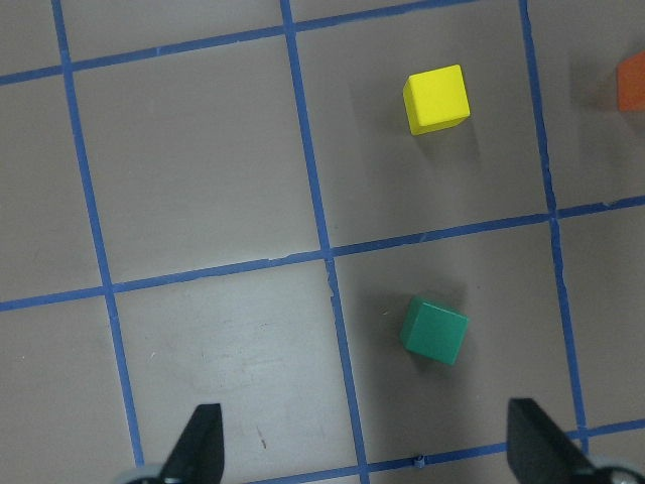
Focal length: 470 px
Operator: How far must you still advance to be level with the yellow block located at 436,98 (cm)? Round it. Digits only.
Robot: 30
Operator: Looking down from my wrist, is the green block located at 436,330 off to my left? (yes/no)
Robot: no
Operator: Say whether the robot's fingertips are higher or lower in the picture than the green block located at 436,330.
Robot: lower
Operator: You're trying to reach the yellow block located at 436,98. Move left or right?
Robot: right
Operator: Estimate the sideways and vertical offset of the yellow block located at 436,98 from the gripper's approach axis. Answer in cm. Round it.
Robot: right: 9, up: 16
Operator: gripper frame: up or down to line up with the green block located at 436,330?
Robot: down
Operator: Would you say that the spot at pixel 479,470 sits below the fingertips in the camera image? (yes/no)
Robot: yes
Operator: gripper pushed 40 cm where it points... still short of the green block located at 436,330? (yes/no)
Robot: no
